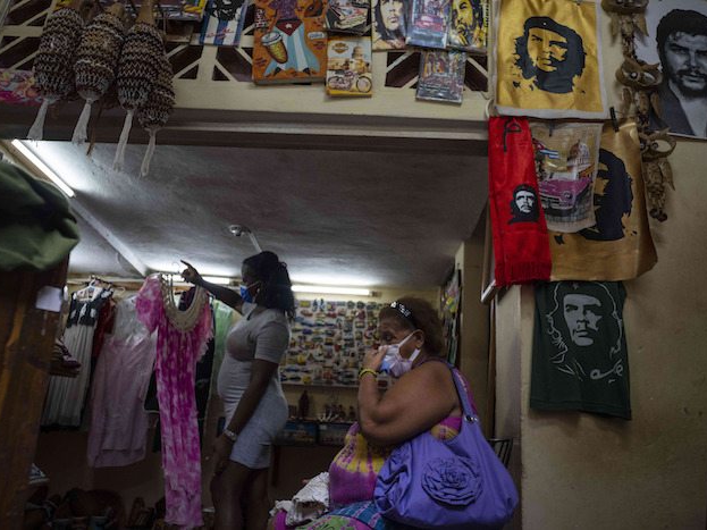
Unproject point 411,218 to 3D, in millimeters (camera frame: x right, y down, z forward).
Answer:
(511, -411, 4634)

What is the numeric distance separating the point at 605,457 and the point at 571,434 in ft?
0.59

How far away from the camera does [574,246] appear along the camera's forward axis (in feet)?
8.35

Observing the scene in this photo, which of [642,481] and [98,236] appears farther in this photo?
[98,236]

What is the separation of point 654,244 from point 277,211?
3035mm

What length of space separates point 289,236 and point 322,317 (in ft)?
5.83

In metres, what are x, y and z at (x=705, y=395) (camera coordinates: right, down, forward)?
(1.65, 0.61, 2.43)

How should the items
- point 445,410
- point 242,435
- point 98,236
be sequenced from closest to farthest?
point 445,410 → point 242,435 → point 98,236

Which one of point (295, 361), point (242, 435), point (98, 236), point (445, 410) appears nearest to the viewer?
point (445, 410)

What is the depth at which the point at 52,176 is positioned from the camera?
432 cm

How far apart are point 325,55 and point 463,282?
2593 millimetres

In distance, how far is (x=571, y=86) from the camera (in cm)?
274

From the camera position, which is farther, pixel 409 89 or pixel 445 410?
pixel 409 89

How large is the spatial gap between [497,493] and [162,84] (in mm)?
2245

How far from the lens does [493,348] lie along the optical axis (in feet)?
10.4

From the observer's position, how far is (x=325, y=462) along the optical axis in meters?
6.17

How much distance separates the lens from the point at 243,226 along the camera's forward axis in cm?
505

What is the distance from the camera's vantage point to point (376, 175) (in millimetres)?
3894

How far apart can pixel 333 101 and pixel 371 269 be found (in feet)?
11.7

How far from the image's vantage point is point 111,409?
518 centimetres

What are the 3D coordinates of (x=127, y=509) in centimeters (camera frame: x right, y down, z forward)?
(-250, 270, 590)

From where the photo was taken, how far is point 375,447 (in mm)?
1915
